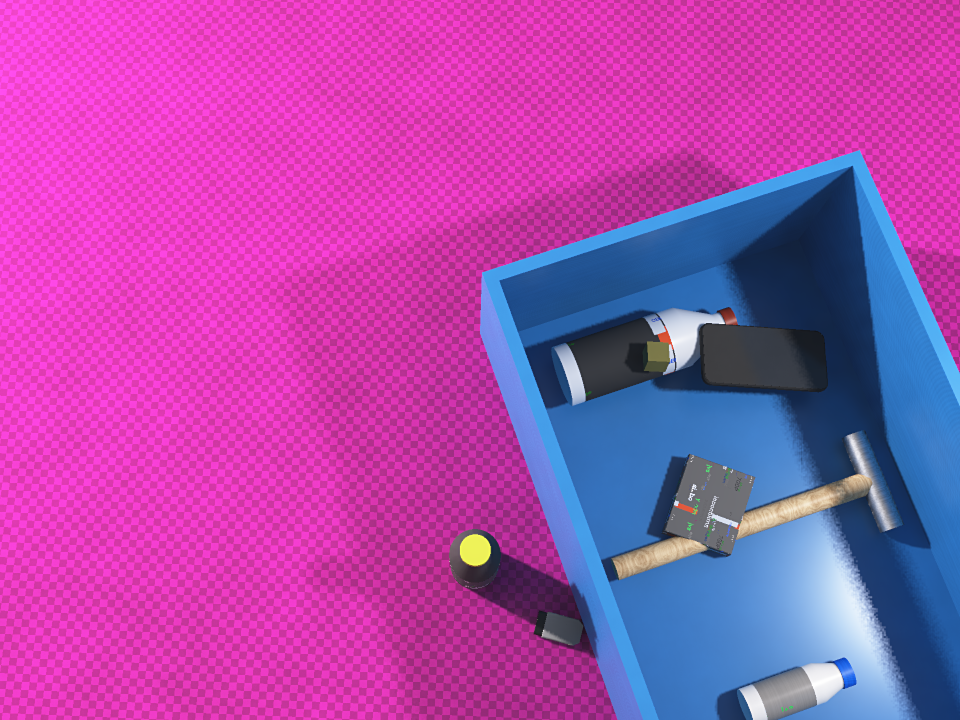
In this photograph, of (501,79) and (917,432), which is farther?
(501,79)

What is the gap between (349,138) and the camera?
151.4 centimetres

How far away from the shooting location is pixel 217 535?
139.6 centimetres

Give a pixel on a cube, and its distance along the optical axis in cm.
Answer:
[656,356], 135.1 cm

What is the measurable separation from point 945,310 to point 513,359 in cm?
56.3

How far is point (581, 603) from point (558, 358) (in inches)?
10.33

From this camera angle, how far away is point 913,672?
1363mm

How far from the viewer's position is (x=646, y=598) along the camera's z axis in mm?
1380

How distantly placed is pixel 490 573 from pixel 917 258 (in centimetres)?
63.3

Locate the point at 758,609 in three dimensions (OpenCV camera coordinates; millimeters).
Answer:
(301, 269, 1378)

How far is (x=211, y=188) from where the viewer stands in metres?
1.50

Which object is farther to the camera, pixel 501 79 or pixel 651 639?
pixel 501 79

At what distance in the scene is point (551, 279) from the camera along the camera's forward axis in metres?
1.30

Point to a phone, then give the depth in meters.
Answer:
(763, 357), 1.389 meters

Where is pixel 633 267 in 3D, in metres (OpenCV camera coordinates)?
(0.163, -0.098, 1.359)

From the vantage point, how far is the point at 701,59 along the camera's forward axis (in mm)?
1543

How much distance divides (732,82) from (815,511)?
0.52 metres

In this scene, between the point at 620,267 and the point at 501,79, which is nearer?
the point at 620,267

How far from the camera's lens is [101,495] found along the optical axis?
4.613ft
